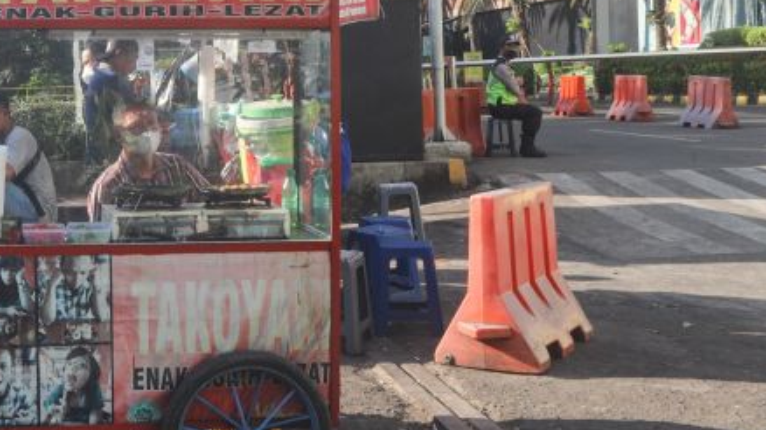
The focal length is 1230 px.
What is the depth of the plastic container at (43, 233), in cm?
509.8
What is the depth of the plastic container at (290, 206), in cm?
571.9
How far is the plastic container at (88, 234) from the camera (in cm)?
507.4
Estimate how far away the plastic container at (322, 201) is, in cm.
548.8
